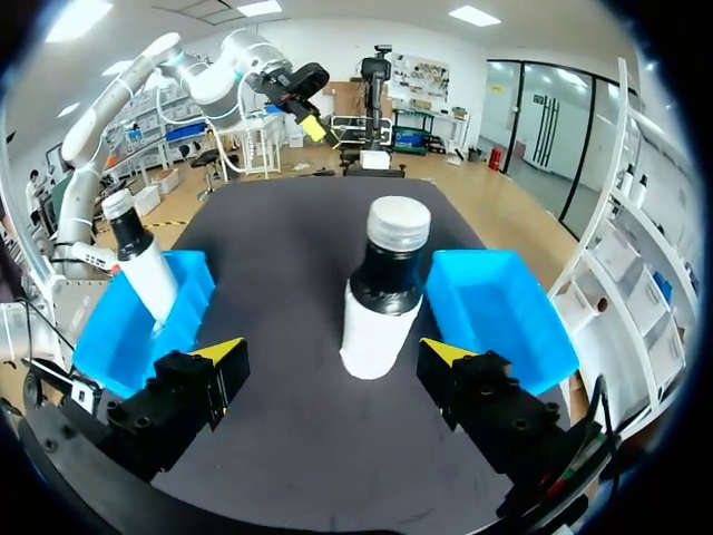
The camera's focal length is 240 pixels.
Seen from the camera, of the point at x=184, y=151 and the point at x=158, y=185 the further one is the point at x=158, y=185.
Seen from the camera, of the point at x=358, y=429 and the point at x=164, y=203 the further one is the point at x=164, y=203.
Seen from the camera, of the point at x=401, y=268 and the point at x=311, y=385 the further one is the point at x=311, y=385.
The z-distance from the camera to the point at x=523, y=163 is 3.08 m.
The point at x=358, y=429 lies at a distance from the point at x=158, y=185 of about 3.30 m.
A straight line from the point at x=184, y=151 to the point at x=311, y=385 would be 2.66 m long.
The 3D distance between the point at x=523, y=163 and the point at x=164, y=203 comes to 5.58 m.
